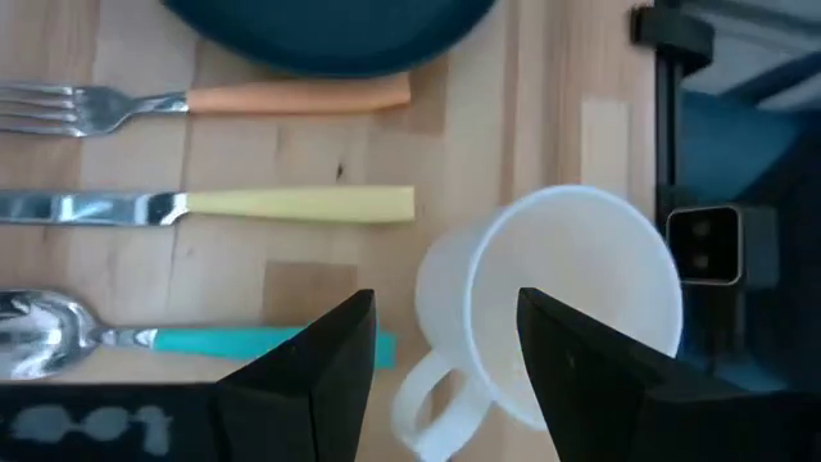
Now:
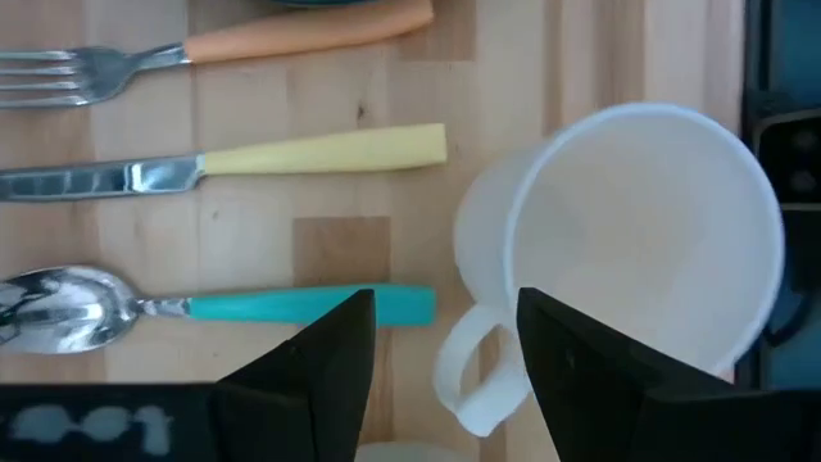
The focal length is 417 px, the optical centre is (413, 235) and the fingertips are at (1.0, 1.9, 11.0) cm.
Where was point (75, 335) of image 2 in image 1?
[33, 359]
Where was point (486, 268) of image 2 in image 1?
[445, 314]
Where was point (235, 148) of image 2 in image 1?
[220, 190]
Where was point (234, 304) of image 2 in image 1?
[198, 339]
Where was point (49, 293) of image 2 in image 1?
[21, 313]
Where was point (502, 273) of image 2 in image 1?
[464, 317]
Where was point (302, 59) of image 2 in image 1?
[292, 120]
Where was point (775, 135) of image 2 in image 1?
[680, 224]
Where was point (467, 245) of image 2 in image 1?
[428, 294]
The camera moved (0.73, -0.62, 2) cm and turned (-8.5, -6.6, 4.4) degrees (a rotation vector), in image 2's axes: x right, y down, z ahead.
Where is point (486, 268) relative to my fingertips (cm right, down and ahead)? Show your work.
In image 1: (445, 314)
Lens distortion: small
With the camera's turn undone = (445, 314) rotated by (8.5, 6.6, -4.4) degrees = (497, 247)
Shift in y = 247 - 268 = -21 px
Pixels from centre = 247 - 235 = 12 px
Depth = (focal length * move down - pixels from centre * move ahead) / shift = (417 * (-0.62) - 12 * 2) / (-21) = (-258.54 - 24) / (-21) = -282.54 / (-21) = 13.5 cm
Right of the camera = (x - centre x) * depth / focal length = (486 - 413) * 13.5 / 417 = 2.4 cm
Down from the camera = (y - centre y) * depth / focal length = (268 - 235) * 13.5 / 417 = 1.1 cm
Offset = (right, down, depth) - fingertips = (2.4, 1.1, 13.5) - (1.0, 1.9, 11.0) = (1.4, -0.8, 2.5) cm
Between the fingers? no
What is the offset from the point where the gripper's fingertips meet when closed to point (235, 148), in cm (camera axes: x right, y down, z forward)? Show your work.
In image 1: (220, 190)
Lens distortion: small
With the camera's turn undone = (220, 190) rotated by (8.5, 6.6, -4.4) degrees = (267, 143)
Shift in x = 267 - 235 = 32 px
Pixels from centre = 267 - 413 = -146 px
Depth = (focal length * move right - pixels from centre * move ahead) / shift = (417 * 0.73 - (-146) * 2) / 32 = (304.41 - (-292)) / 32 = 596.41 / 32 = 18.6 cm
Right of the camera = (x - centre x) * depth / focal length = (235 - 413) * 18.6 / 417 = -7.9 cm
Down from the camera = (y - centre y) * depth / focal length = (148 - 235) * 18.6 / 417 = -3.9 cm
Offset = (right, down, depth) - fingertips = (-7.9, -3.9, 18.6) - (1.0, 1.9, 11.0) = (-8.9, -5.8, 7.6) cm
Between the fingers? no
